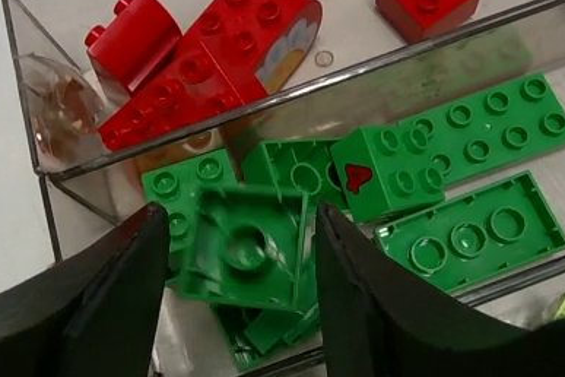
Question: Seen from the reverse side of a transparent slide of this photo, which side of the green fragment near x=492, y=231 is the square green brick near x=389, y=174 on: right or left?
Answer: Right

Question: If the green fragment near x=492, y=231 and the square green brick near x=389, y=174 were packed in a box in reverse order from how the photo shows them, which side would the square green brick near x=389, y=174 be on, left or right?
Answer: Right

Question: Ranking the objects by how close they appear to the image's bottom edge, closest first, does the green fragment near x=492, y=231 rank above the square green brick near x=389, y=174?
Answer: Yes

